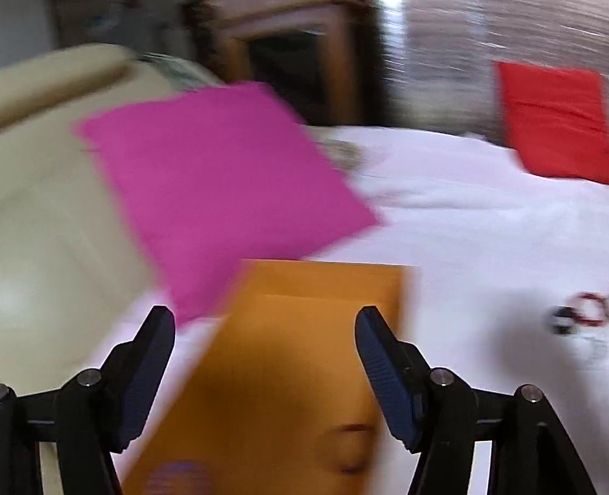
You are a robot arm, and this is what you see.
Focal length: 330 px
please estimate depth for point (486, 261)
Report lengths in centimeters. Maybe 44 cm.
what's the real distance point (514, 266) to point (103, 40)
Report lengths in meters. I'd say 4.70 m.
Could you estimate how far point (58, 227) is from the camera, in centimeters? Around 38 cm.
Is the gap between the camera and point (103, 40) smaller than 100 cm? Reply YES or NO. NO
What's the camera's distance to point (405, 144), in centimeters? About 69 cm.
